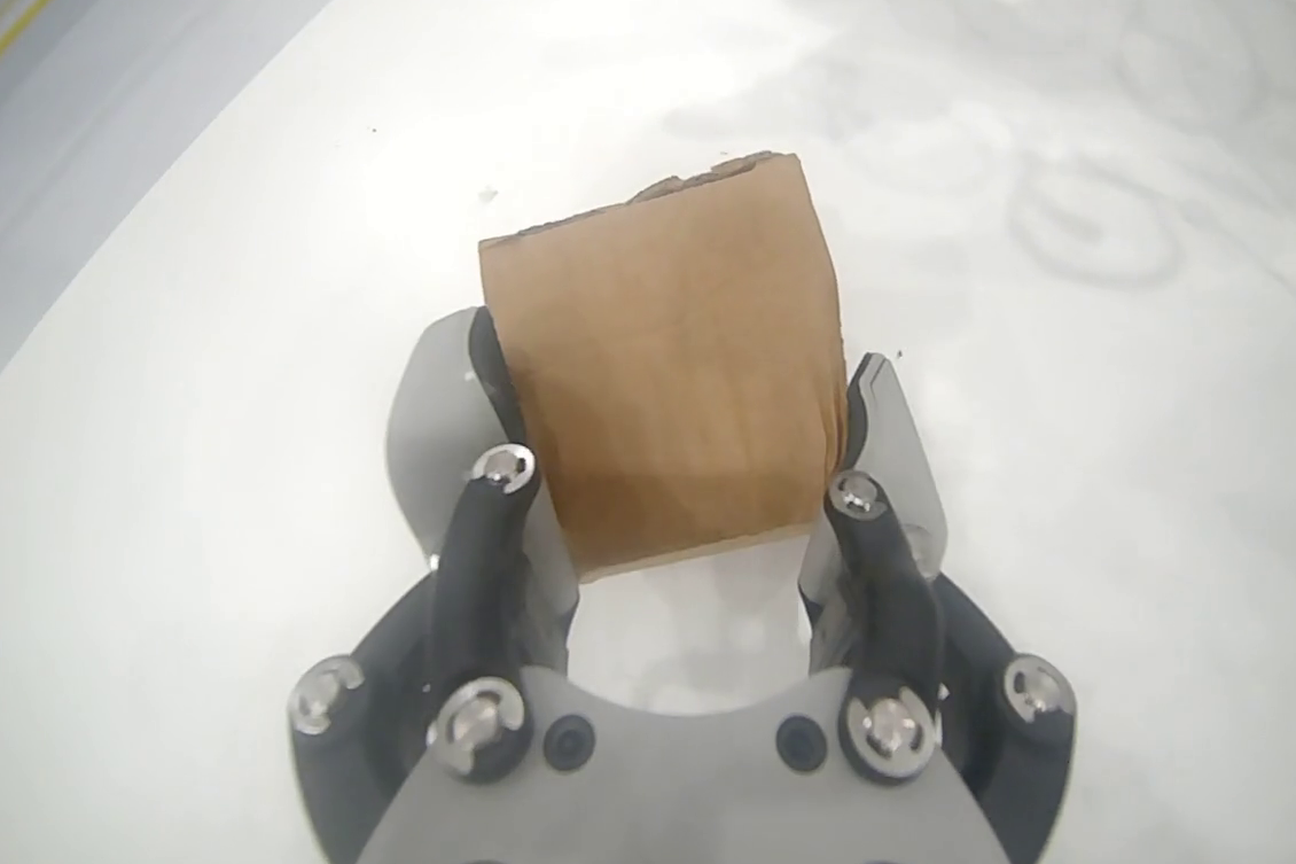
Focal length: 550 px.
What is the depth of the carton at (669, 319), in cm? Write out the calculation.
Physical size: about 7.8 cm
Edges: (633, 198), (738, 543)
Size in pixels = sqrt((738 - 633)^2 + (543 - 198)^2) = 361 px
Distance from the camera = focal length * physical size / size in pixels = 550 * 7.8 / 361 = 11.9 cm
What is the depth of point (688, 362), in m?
0.11
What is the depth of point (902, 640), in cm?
7.2
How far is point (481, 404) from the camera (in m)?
0.10
